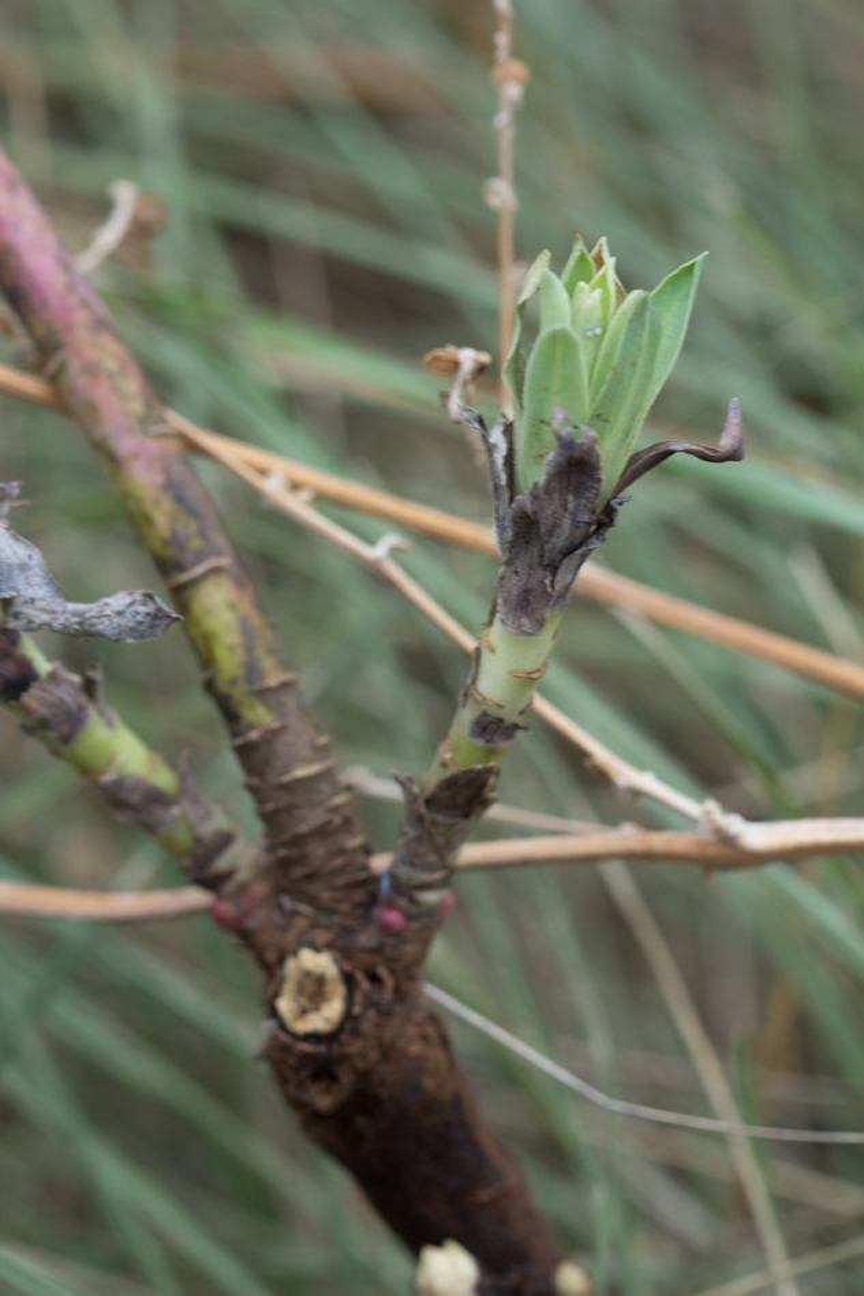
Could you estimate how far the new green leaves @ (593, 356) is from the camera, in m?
~0.144 m

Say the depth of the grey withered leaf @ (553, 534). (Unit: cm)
~14.6 cm

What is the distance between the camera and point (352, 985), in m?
~0.191 m

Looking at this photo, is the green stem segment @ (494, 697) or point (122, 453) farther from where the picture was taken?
point (122, 453)

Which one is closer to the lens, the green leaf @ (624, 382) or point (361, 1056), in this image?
the green leaf @ (624, 382)

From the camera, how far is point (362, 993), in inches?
~7.5 in

